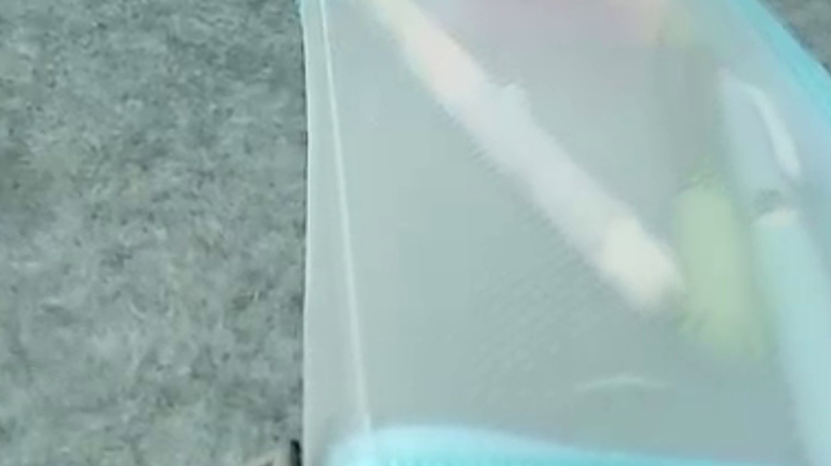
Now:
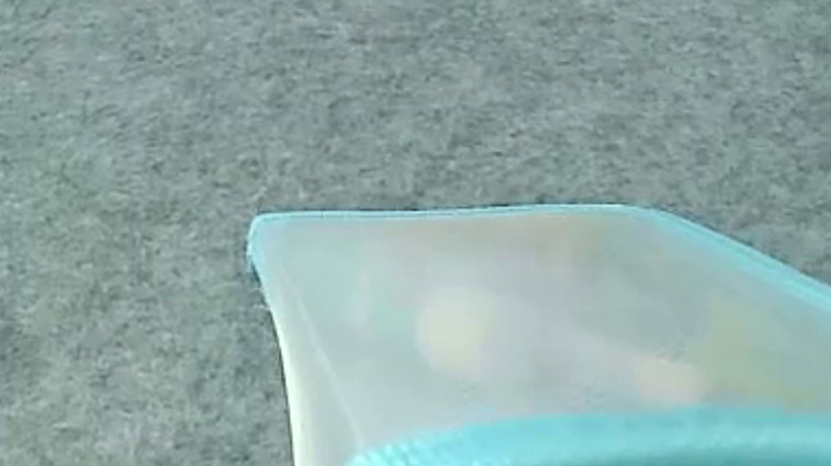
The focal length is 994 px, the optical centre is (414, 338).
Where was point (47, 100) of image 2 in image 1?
out of view
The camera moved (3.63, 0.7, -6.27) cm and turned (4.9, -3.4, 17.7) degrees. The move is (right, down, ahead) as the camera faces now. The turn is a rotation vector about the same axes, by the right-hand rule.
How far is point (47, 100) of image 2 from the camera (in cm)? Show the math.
In image 1: out of view, so can't triangulate
Depth ~ 31.8 cm
